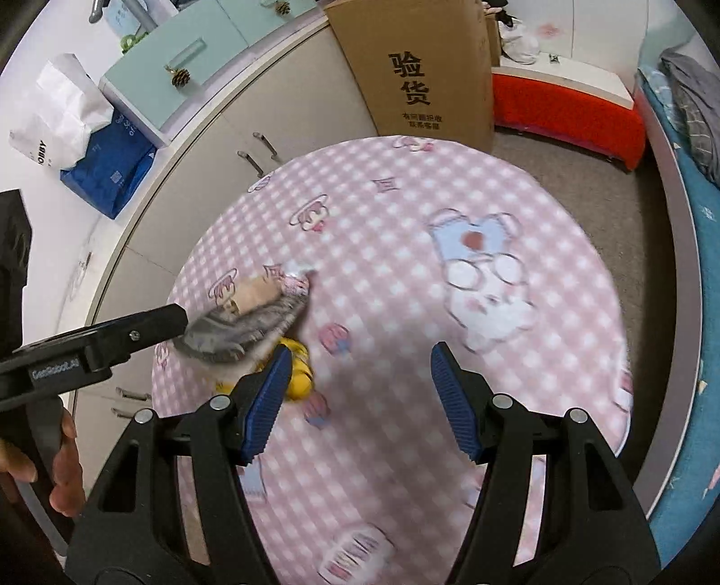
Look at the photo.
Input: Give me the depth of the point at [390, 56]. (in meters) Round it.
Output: about 0.68 meters
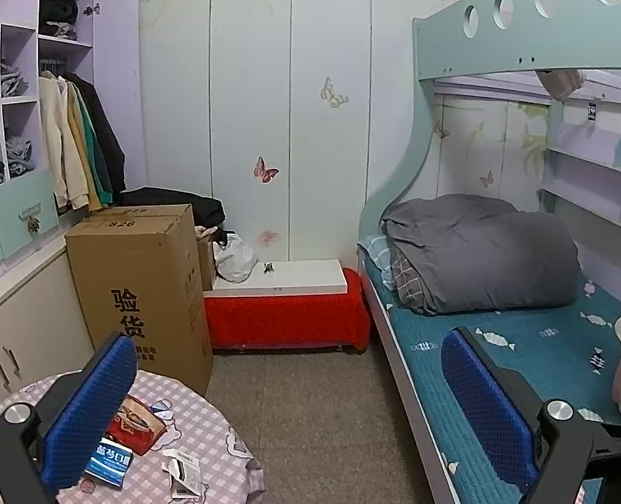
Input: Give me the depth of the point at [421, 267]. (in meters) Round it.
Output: about 1.45 meters
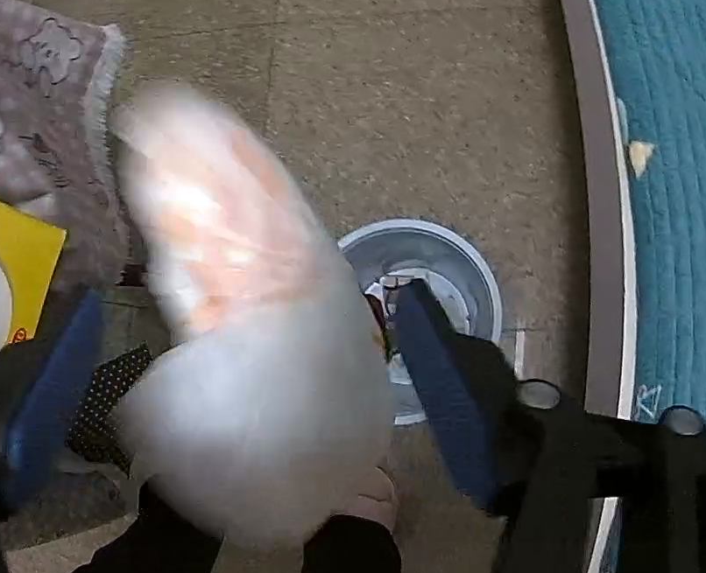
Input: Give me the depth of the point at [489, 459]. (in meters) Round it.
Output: about 0.08 meters
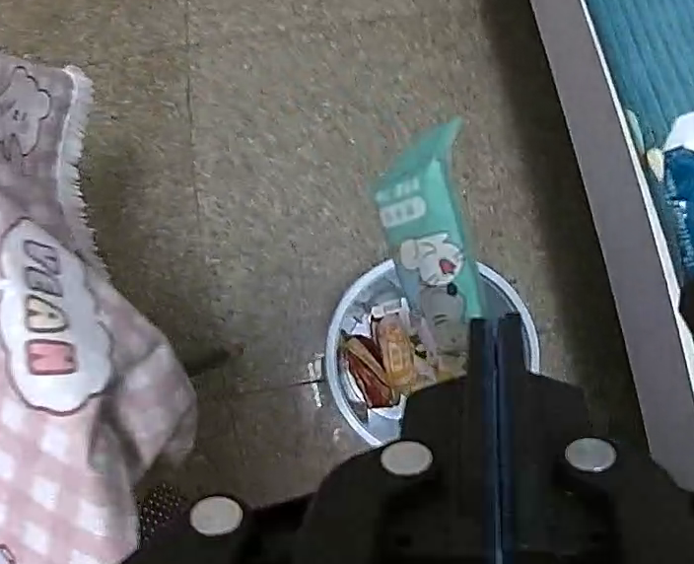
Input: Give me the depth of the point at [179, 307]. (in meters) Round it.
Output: about 0.95 meters
